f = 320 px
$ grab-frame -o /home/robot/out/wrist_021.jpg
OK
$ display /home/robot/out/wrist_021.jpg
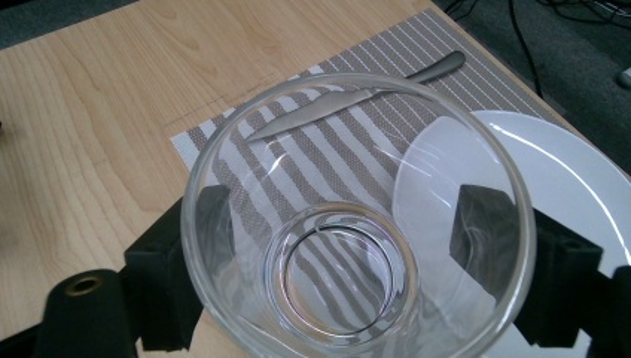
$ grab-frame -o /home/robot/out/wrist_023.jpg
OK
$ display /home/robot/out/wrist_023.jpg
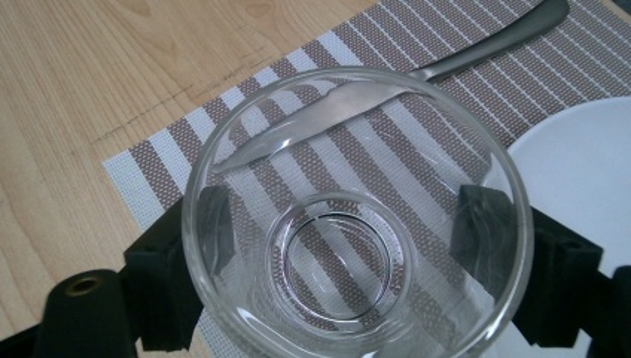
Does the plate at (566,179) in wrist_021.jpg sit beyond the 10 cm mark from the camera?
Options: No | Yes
Yes
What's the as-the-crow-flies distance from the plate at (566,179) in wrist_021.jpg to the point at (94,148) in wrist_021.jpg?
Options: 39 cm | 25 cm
39 cm
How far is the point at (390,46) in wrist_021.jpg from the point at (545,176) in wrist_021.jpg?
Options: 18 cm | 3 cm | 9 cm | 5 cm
18 cm
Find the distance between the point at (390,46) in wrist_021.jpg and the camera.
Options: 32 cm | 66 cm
32 cm
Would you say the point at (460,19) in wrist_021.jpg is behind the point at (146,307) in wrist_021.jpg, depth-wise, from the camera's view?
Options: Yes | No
Yes
